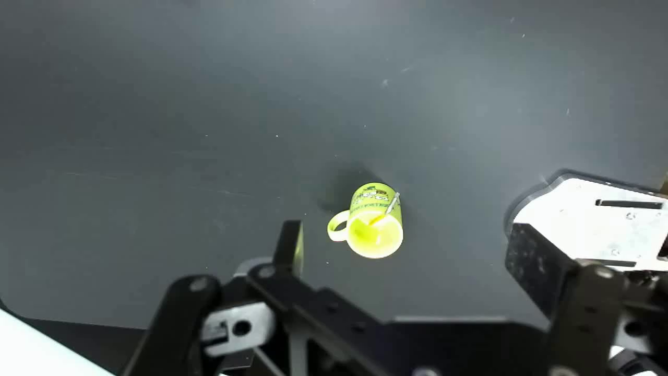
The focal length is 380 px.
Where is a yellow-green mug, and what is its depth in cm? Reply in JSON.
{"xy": [374, 239], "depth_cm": 60.9}
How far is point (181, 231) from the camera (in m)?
0.74
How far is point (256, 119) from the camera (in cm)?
61.9
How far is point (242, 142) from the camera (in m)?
0.64
